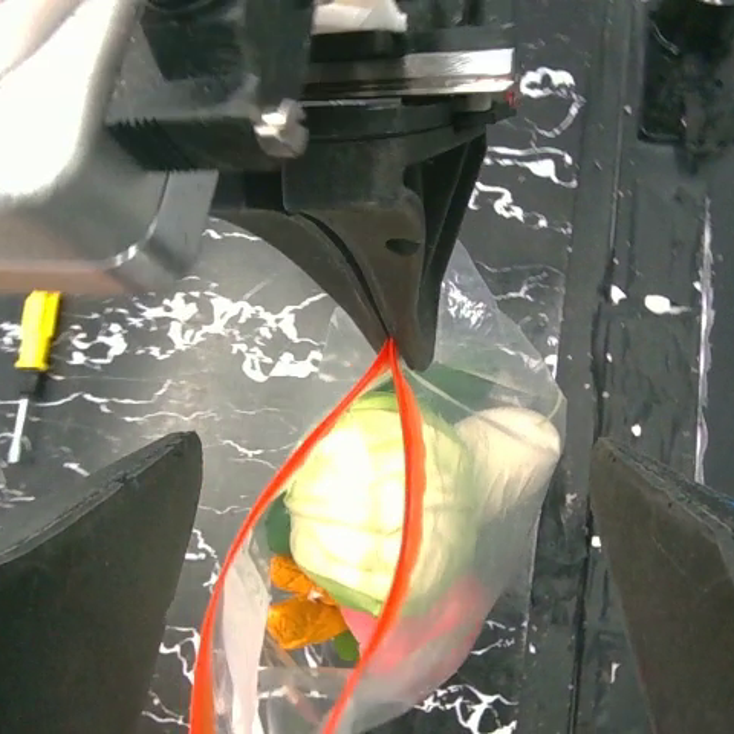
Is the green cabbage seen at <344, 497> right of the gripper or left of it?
Left.
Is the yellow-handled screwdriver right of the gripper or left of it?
Left.
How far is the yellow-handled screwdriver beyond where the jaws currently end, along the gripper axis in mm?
249 millimeters.
